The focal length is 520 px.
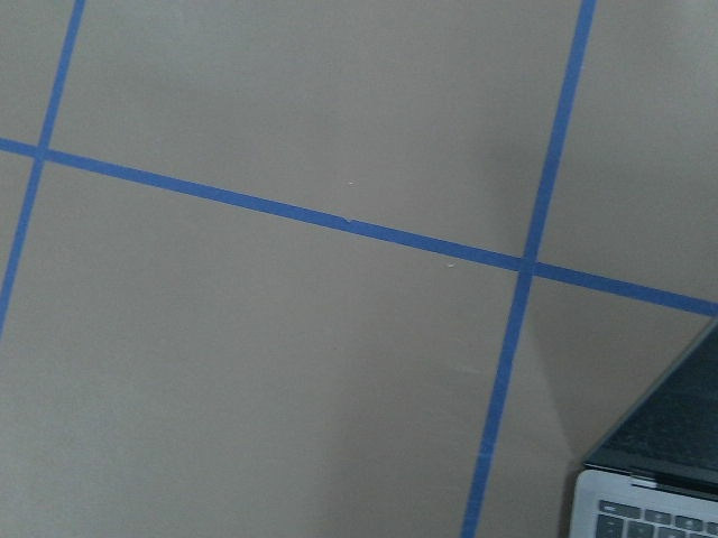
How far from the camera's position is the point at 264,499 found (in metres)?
0.395

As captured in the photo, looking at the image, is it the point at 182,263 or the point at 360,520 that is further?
the point at 182,263

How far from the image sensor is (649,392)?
0.350m

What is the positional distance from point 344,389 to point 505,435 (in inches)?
4.67

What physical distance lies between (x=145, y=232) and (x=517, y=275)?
0.952 feet

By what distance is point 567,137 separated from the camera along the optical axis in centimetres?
36.5

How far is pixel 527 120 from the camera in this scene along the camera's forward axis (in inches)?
14.59

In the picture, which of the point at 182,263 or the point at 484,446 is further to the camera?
the point at 182,263

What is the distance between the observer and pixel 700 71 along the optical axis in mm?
352

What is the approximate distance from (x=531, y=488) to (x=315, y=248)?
229 millimetres

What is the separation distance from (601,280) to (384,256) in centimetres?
15.2

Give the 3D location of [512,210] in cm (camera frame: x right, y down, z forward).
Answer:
(10.9, -4.4, 37.0)

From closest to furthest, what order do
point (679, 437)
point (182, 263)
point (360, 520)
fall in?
point (679, 437) < point (360, 520) < point (182, 263)

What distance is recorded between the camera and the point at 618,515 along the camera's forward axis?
346 mm

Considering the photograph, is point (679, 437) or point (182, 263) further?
point (182, 263)

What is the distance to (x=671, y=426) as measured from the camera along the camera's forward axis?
345mm

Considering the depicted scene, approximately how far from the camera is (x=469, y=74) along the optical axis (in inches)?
14.91

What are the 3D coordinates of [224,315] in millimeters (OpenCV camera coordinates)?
(-104, 34, 405)

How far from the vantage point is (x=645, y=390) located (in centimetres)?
35.1

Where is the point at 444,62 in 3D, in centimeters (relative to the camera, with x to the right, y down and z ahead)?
(6.3, -15.4, 38.2)

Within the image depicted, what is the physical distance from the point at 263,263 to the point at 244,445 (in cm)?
14.0

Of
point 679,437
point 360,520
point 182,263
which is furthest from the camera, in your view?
point 182,263

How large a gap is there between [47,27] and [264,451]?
39.7 cm
